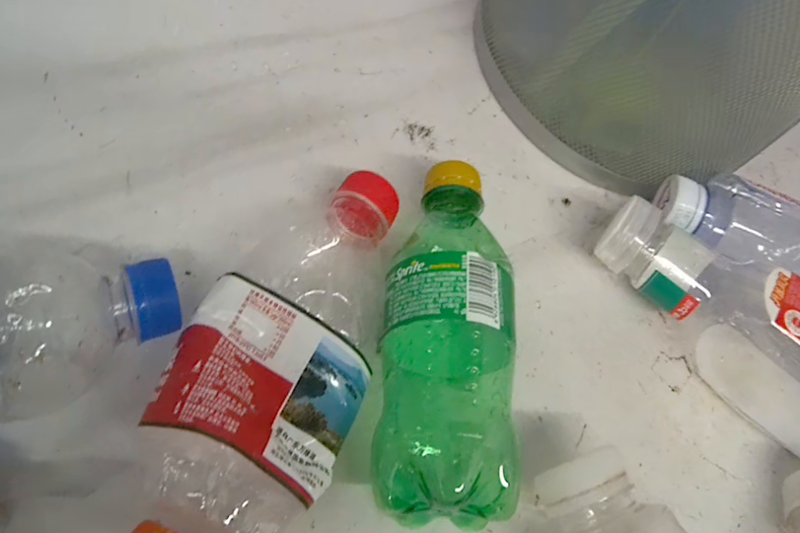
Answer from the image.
the bottle located at <444, 433> longest dimension: 15.8 cm.
the bottle located at <444, 433> width across: 5.7 cm.
